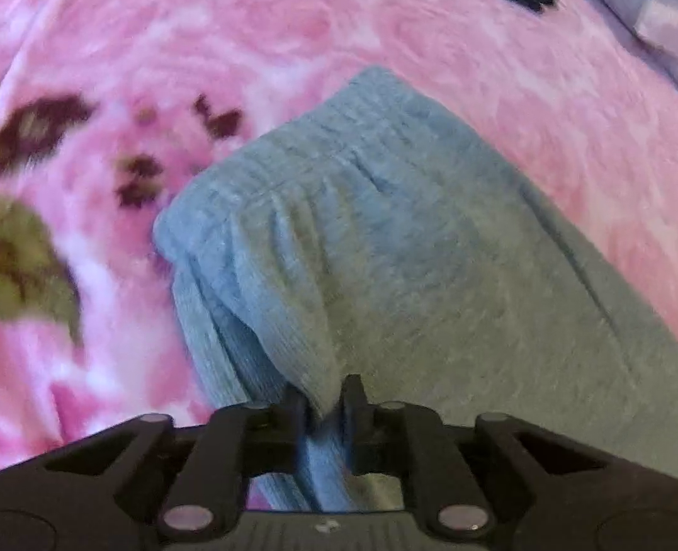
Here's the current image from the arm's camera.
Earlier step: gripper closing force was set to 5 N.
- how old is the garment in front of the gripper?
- Can't tell its age from a photo.
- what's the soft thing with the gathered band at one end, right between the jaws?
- a folded piece of clothing
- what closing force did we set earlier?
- 5 N
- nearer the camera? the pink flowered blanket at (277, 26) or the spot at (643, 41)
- The closer one is the pink flowered blanket at (277, 26).
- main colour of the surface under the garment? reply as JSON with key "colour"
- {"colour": "pink"}
